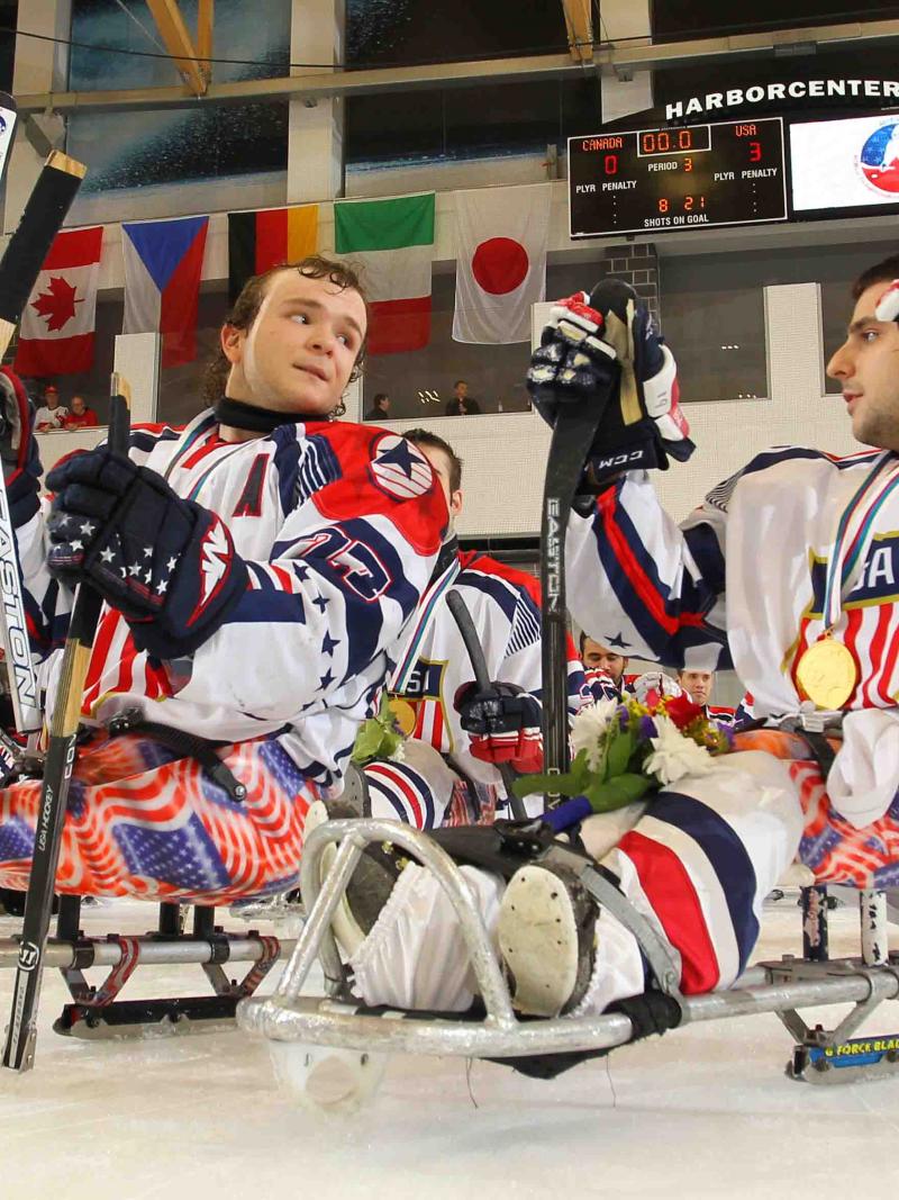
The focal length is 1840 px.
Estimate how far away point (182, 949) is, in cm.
328.2
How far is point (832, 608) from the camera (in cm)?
283.9
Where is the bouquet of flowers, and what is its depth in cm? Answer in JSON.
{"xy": [632, 750], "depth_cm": 247.7}
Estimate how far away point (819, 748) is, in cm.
267.5
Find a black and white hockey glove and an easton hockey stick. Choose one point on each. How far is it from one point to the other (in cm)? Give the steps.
Black and white hockey glove: pixel (143, 550), depth ≈ 238.0 cm
Easton hockey stick: pixel (552, 558), depth ≈ 276.2 cm
Offset across the image ≈ 55.0 cm
Depth offset = 276.2 - 238.0 = 38.2 cm
Straight-line distance = sqrt(offset across the image^2 + depth offset^2) = sqrt(55.0^2 + 38.2^2) = 67.0 cm
